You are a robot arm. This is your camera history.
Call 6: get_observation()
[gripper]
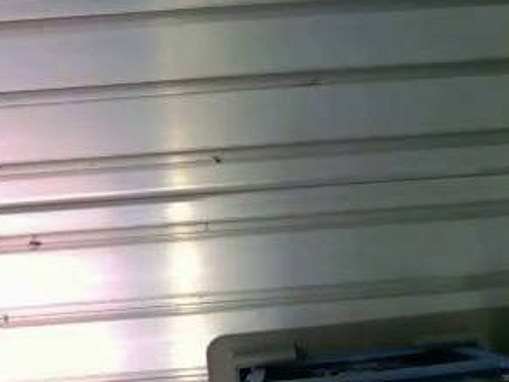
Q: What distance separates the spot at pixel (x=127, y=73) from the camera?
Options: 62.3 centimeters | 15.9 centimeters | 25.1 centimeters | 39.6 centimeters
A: 39.6 centimeters
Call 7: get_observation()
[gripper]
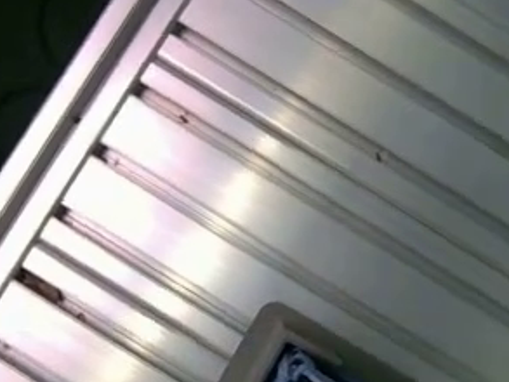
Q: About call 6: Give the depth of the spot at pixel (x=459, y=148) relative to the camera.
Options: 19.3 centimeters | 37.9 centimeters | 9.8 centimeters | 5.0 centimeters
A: 37.9 centimeters
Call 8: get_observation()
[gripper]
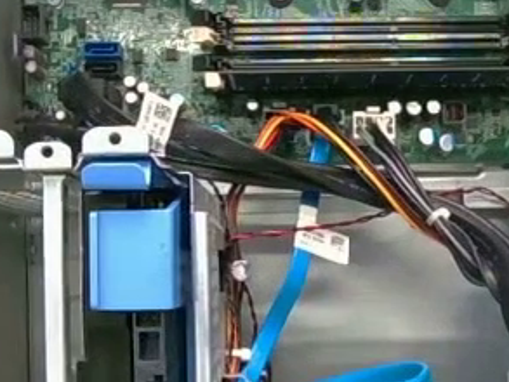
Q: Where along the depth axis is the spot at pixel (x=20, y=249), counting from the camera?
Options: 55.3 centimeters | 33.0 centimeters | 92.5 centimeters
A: 33.0 centimeters
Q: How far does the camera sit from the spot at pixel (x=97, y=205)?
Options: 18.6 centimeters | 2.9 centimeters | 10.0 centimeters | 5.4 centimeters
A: 18.6 centimeters
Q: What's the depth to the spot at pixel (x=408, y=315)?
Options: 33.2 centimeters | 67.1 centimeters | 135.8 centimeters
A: 33.2 centimeters
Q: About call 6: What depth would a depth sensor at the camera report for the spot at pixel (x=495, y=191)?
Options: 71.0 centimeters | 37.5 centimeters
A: 37.5 centimeters
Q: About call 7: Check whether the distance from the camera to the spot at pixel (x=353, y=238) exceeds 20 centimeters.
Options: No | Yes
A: Yes
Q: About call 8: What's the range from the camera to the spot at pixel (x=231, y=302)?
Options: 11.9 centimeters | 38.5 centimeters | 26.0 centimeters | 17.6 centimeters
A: 26.0 centimeters
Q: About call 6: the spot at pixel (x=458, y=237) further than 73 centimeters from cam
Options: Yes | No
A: No
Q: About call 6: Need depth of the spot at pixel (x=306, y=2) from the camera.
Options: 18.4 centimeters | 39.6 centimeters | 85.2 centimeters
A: 39.6 centimeters
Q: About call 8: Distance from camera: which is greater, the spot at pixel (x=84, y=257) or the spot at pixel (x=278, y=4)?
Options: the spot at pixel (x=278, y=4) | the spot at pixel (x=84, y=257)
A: the spot at pixel (x=278, y=4)
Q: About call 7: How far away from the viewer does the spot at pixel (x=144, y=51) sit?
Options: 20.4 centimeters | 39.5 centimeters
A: 39.5 centimeters
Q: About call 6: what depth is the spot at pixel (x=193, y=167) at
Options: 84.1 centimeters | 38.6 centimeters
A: 38.6 centimeters
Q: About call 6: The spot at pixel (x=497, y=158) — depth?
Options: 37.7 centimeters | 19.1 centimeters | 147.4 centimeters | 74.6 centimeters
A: 37.7 centimeters
